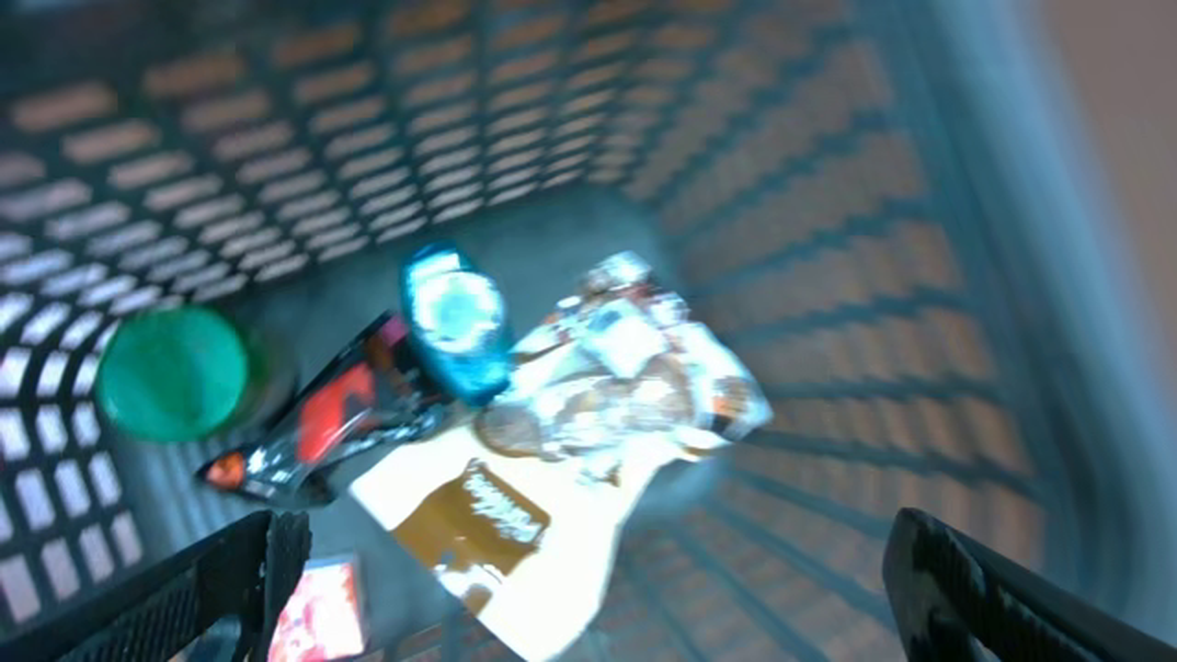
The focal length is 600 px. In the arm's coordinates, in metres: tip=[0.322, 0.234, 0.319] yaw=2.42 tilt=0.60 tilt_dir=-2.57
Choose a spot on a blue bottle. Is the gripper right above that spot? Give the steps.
Blue bottle: pixel (455, 309)
Going straight down, the gripper lands at: (503, 438)
Offset right in the image ≈ -0.028 m
Offset up in the image ≈ 0.065 m
Image right, in the arm's axes = (cos(yaw), sin(yaw)) = (cos(2.42), sin(2.42)) = (-0.751, 0.661)
Image up, in the arm's axes = (-sin(yaw), cos(yaw)) = (-0.661, -0.751)
Move = offset right * image right + offset up * image up = -0.028 * (-0.751, 0.661) + 0.065 * (-0.661, -0.751) = (-0.022, -0.067) m
Goal = tip + move = (0.322, 0.234) + (-0.022, -0.067) = (0.300, 0.167) m
Distance to move = sqrt((-0.022)^2 + (-0.067)^2) = 0.071 m
Lined up (within 0.02 m)? 0.071 >= 0.02, so no
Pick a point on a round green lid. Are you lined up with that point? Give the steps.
Round green lid: pixel (173, 368)
Going straight down, the gripper lands at: (503, 438)
Offset right in the image ≈ -0.162 m
Offset up in the image ≈ 0.037 m
Image right, in the arm's axes = (cos(yaw), sin(yaw)) = (cos(2.42), sin(2.42)) = (-0.751, 0.661)
Image up, in the arm's axes = (-sin(yaw), cos(yaw)) = (-0.661, -0.751)
Move = offset right * image right + offset up * image up = -0.162 * (-0.751, 0.661) + 0.037 * (-0.661, -0.751) = (0.097, -0.135) m
Goal = tip + move = (0.322, 0.234) + (0.097, -0.135) = (0.419, 0.099) m
Distance to move = sqrt(0.097^2 + (-0.135)^2) = 0.166 m
Lined up (within 0.02 m)? 0.166 >= 0.02, so no
